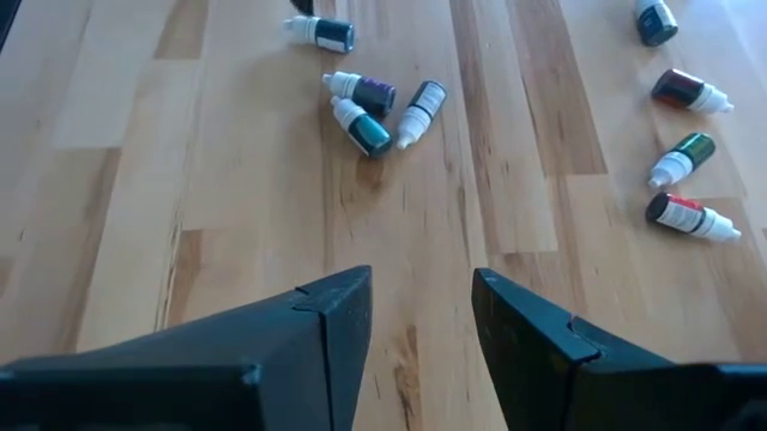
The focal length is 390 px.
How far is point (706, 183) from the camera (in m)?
0.251
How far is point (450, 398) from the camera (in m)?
0.197
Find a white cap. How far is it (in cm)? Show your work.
Position in the image: (672, 168)
Edge pixels: (649, 182), (688, 157)
Size in pixels = √((688 - 649)² + (182 - 157)²) = 46 px
True size ≈ 2.7 cm
Distance = focal length · true size / size in pixels = 390 · 2.7 / 46 = 22.9 cm
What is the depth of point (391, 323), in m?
0.210
